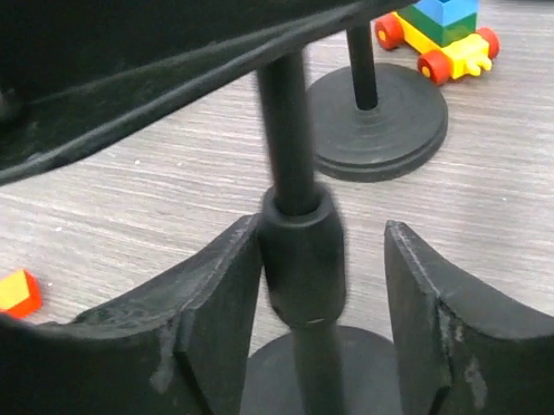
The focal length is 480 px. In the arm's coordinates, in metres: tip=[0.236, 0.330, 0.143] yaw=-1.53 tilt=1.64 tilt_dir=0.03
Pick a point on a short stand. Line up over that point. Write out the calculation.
Short stand: pixel (378, 105)
Going straight down, the gripper lands at: (365, 368)
Gap right in the image ≈ 0.019 m
Gap up in the image ≈ 0.183 m
Image right, in the arm's axes = (cos(yaw), sin(yaw)) = (cos(-1.53), sin(-1.53)) = (0.041, -0.999)
Image up, in the arm's axes = (-sin(yaw), cos(yaw)) = (0.999, 0.041)
Move = gap right × image right + gap up × image up = 0.019 × (0.041, -0.999) + 0.183 × (0.999, 0.041) = (0.184, -0.011) m
New position = tip + move = (0.236, 0.330) + (0.184, -0.011) = (0.420, 0.319) m
Length of the move = √(0.184² + (-0.011)²) = 0.184 m
Lined up before the move (within 0.02 m)? 0.184 ≥ 0.02, so no
